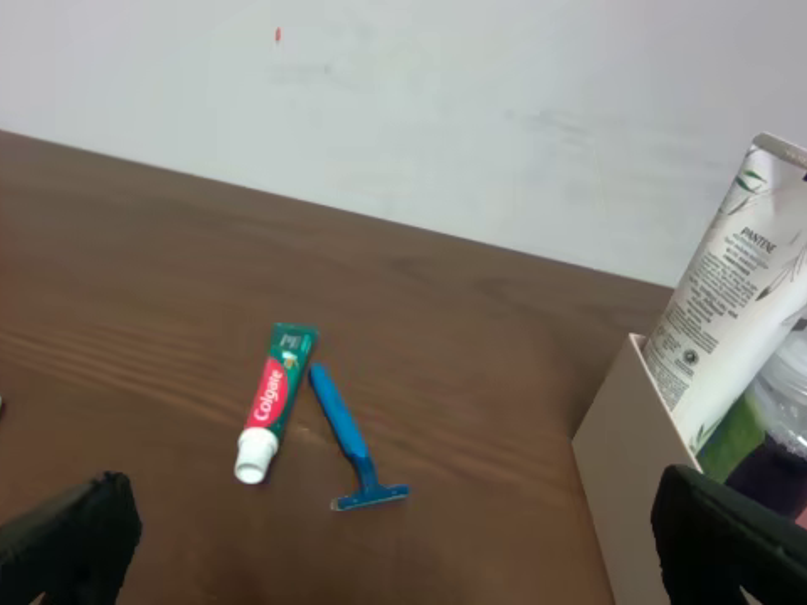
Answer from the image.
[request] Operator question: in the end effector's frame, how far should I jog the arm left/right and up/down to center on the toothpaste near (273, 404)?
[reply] Left 6.3 centimetres, then down 11.8 centimetres.
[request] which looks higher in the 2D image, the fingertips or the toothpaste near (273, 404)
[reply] The toothpaste near (273, 404).
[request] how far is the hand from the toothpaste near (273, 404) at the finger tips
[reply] 23.0 centimetres.
